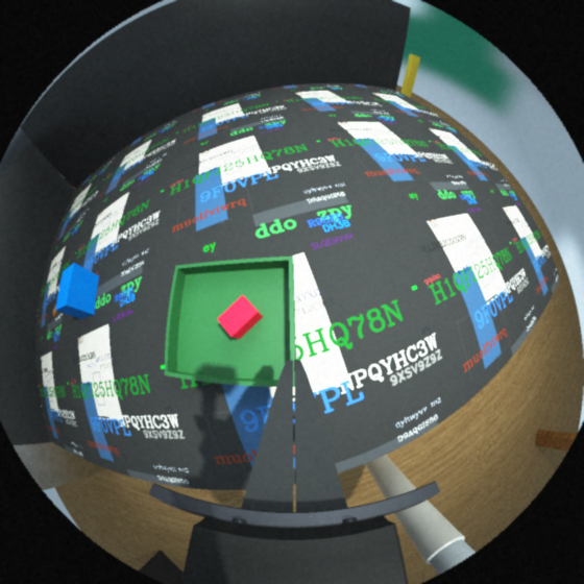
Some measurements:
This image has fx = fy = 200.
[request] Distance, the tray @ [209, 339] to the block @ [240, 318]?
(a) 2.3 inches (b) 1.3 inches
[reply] (a)
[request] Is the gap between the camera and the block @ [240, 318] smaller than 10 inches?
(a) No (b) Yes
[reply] (b)
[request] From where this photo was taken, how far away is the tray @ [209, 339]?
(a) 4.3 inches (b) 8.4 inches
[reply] (b)
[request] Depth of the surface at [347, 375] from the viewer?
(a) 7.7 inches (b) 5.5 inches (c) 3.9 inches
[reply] (a)
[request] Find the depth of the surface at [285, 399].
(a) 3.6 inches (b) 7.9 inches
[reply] (a)
